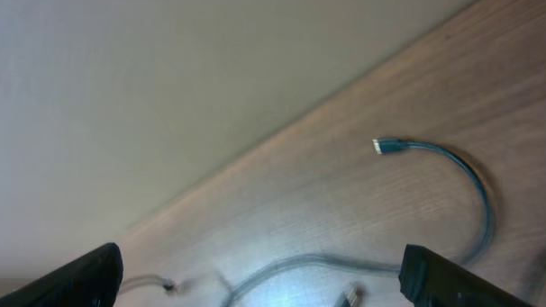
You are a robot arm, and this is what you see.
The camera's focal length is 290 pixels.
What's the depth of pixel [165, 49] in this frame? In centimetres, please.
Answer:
29.3 centimetres
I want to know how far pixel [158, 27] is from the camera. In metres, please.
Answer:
0.272 metres
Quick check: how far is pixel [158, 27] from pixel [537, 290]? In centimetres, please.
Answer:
36.6 centimetres
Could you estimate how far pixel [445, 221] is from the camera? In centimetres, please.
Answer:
25.1 centimetres
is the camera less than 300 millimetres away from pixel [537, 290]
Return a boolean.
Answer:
true
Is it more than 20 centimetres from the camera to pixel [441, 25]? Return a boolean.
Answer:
true
